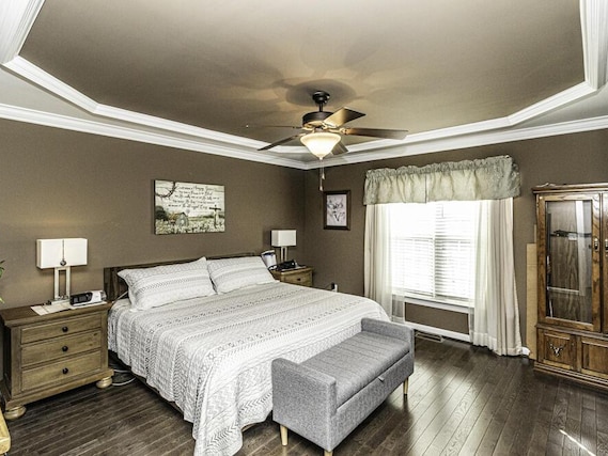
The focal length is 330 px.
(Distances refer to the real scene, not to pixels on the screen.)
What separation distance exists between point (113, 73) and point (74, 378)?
2501mm

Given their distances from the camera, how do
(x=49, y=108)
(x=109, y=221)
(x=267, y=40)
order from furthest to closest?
1. (x=109, y=221)
2. (x=49, y=108)
3. (x=267, y=40)

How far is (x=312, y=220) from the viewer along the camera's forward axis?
18.8ft

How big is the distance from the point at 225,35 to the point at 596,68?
2390 mm

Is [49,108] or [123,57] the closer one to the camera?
[123,57]

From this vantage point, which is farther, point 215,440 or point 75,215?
point 75,215

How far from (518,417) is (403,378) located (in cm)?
89

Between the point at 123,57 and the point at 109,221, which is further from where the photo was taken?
the point at 109,221

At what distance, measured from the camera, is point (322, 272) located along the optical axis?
18.5ft

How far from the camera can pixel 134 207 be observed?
372 cm

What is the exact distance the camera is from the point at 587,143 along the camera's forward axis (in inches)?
135

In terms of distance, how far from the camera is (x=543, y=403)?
2836mm

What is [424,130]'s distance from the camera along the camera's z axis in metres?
4.05

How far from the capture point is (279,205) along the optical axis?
5393 mm

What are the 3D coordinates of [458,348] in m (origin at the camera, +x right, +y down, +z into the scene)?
(1.86, 1.45, 4.05)

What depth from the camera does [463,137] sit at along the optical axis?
13.3ft

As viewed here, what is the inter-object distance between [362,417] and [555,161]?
329 cm

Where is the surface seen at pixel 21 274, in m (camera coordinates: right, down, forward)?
(-2.53, 0.42, 2.97)

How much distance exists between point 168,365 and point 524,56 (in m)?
3.24

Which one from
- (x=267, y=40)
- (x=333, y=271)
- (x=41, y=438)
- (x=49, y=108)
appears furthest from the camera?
(x=333, y=271)

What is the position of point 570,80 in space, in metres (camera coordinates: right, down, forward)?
(2.04, -1.13, 2.60)

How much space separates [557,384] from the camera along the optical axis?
314 cm

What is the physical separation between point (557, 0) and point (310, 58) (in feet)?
4.33
